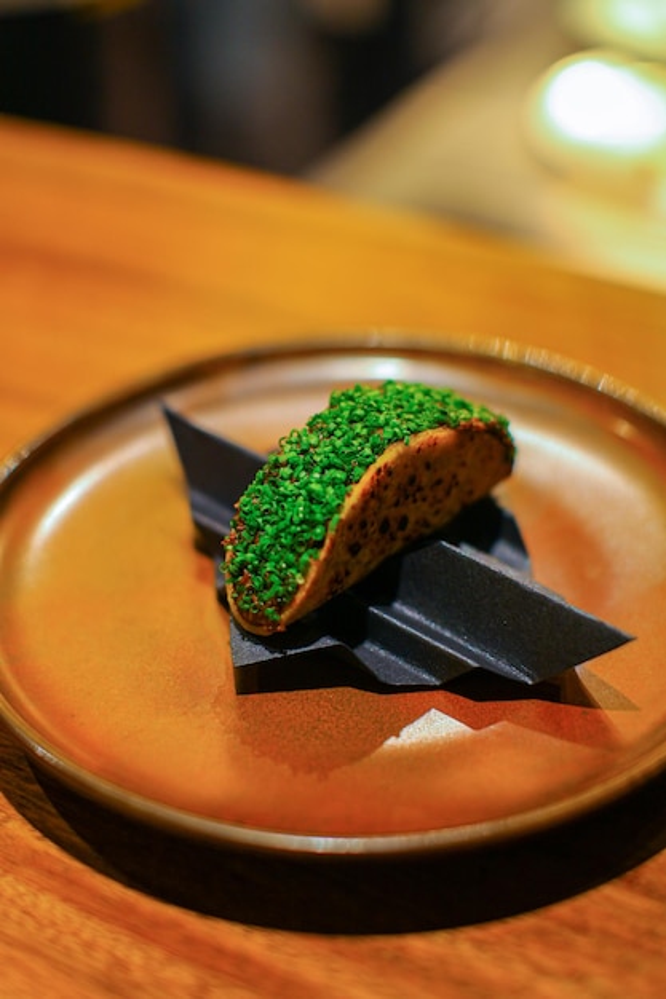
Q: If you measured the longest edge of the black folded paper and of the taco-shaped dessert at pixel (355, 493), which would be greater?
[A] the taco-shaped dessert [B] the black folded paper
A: B
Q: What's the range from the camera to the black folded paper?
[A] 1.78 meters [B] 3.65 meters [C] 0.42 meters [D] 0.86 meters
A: C
